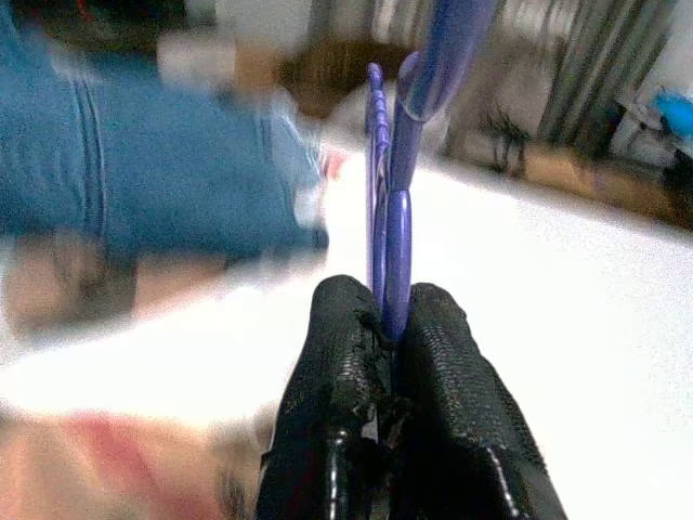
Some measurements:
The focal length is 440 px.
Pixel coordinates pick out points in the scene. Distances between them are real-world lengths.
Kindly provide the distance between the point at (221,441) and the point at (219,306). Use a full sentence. The point at (219,306) lies at a distance from the point at (221,441) of about 7.1 cm.
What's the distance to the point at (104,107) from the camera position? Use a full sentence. Along the camera's viewing axis, the point at (104,107) is 25.0 cm out.
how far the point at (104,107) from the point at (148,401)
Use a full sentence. The point at (104,107) and the point at (148,401) are 16.8 cm apart.
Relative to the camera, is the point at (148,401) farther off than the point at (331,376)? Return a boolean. True
